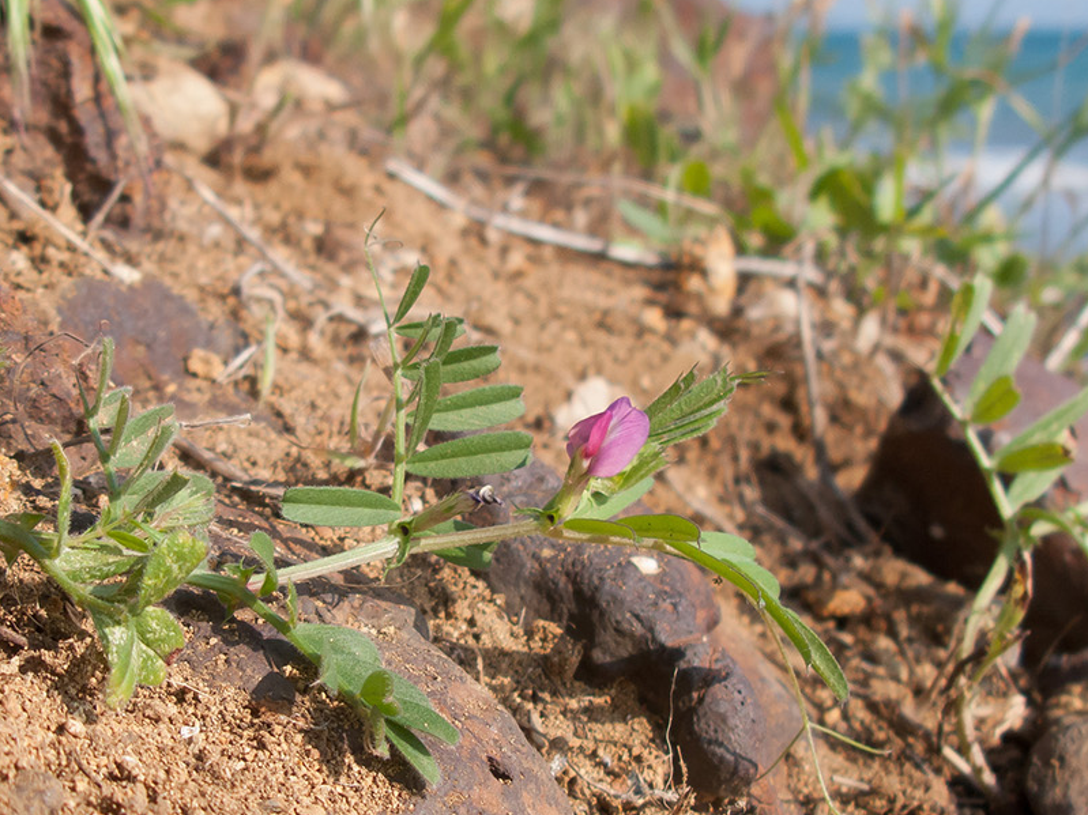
[request] Work out how far the rusty-brown rock seen at 470,793 is from the brown rock seen at 968,519. Report lengths in millimeters. Just the number.
[reply] 134
[request] In the real world, how wide is the green leaf seen at 339,506 in millimeters? Just the number.
[reply] 5
[request] how long the green leaf seen at 339,506 is in millimeters? Just the number.
[reply] 16
